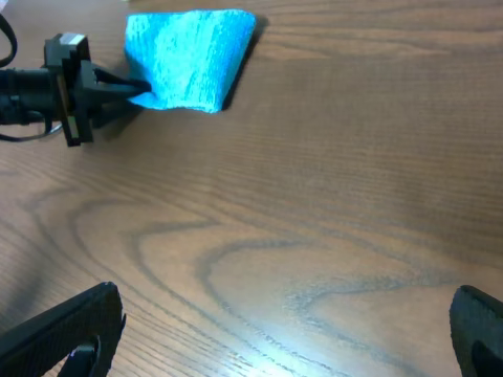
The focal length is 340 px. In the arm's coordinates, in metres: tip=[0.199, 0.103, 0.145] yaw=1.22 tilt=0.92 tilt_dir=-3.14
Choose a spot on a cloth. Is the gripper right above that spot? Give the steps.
Cloth: pixel (186, 46)
Where the gripper would land: (378, 325)
Error right in the picture: about -0.167 m
Error up in the picture: about 0.280 m
Picture right, in the arm's axes = (cos(yaw), sin(yaw)) = (cos(1.22), sin(1.22)) = (0.344, 0.939)
Picture up, in the arm's axes = (-sin(yaw), cos(yaw)) = (-0.939, 0.344)
Move = error right * picture right + error up * picture up = -0.167 * (0.344, 0.939) + 0.280 * (-0.939, 0.344) = (-0.320, -0.060) m
Goal = tip + move = (0.199, 0.103) + (-0.320, -0.060) = (-0.121, 0.043) m
Distance to move = sqrt((-0.320)^2 + (-0.060)^2) = 0.326 m
Lined up (within 0.02 m)? 0.326 >= 0.02, so no
